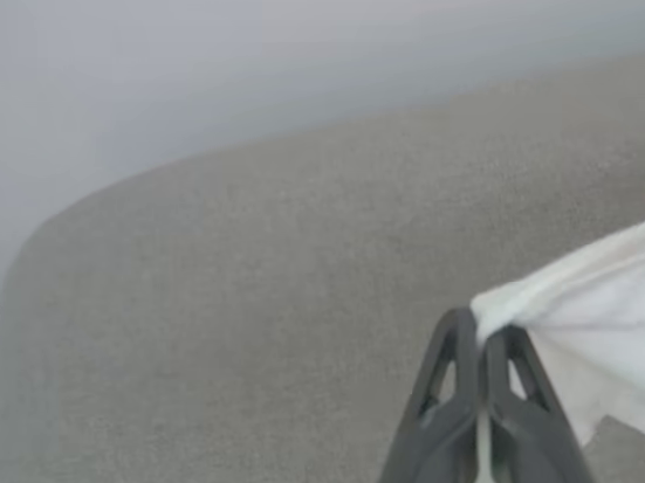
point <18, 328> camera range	362 millimetres
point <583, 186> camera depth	294 millimetres
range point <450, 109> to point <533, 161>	64 millimetres
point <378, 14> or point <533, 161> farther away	Point <378, 14>
